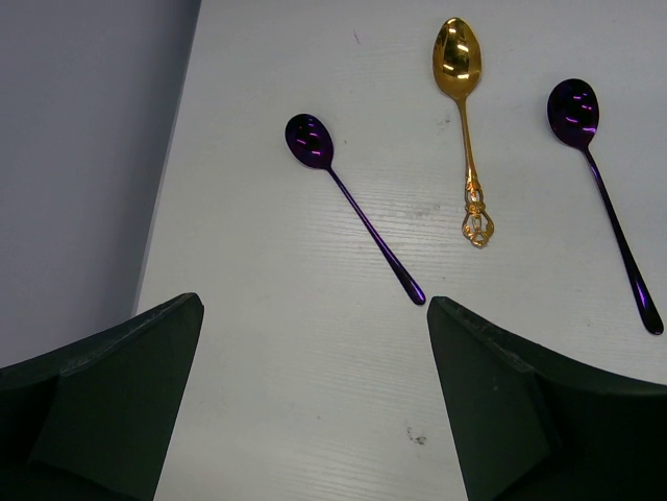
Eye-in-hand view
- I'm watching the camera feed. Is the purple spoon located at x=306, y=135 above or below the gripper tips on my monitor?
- above
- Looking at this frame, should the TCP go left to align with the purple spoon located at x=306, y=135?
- yep
